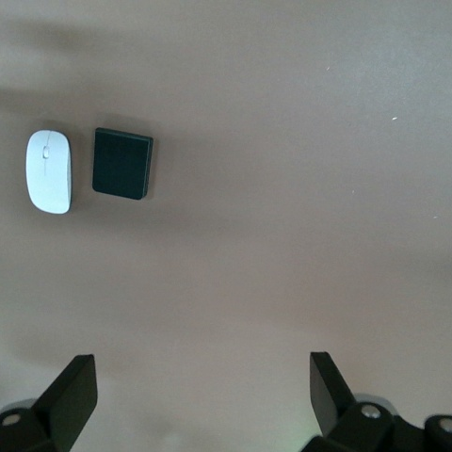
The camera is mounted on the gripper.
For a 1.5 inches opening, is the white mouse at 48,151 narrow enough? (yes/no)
No.
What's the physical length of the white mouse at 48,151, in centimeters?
11.0 centimeters.
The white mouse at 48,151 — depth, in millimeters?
460 millimeters.
